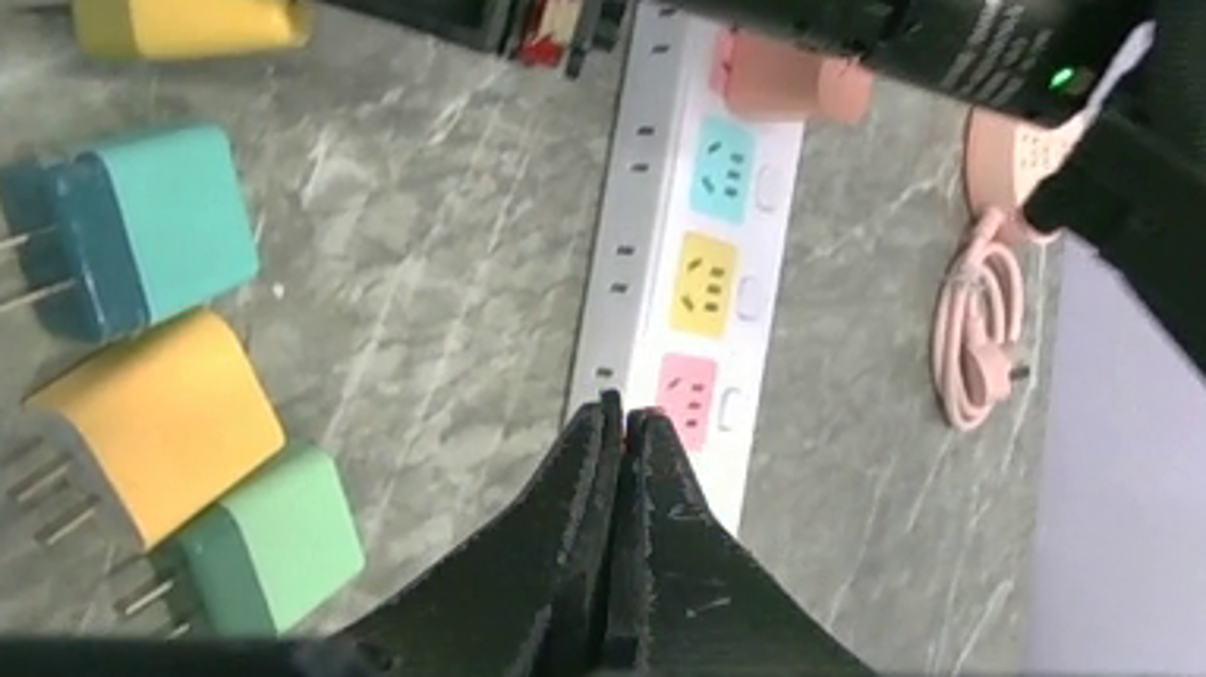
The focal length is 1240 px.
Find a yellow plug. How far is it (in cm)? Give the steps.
Location: (162, 423)
Opposite edges: (51, 487), (259, 383)
Size in pixels = √((259 - 51)² + (487 - 383)²) = 233 px
Actual size ≈ 5.4 cm
Depth = focal length · actual size / size in pixels = 1240 · 5.4 / 233 = 28.7 cm
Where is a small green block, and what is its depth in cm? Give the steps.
Location: (275, 549)
Opposite edges: (202, 603), (345, 496)
Size in pixels = √((345 - 202)² + (603 - 496)²) = 179 px
Actual size ≈ 4.4 cm
Depth = focal length · actual size / size in pixels = 1240 · 4.4 / 179 = 30.5 cm
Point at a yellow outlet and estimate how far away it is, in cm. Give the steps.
Location: (706, 272)
Opposite edges: (696, 335), (713, 239)
Size in pixels = √((713 - 696)² + (335 - 239)²) = 97 px
Actual size ≈ 3.4 cm
Depth = focal length · actual size / size in pixels = 1240 · 3.4 / 97 = 43.5 cm
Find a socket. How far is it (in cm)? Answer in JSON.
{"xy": [688, 388], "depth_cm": 43.3}
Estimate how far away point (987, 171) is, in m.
0.660
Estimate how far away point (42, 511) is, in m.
0.287
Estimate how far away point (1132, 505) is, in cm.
79.9
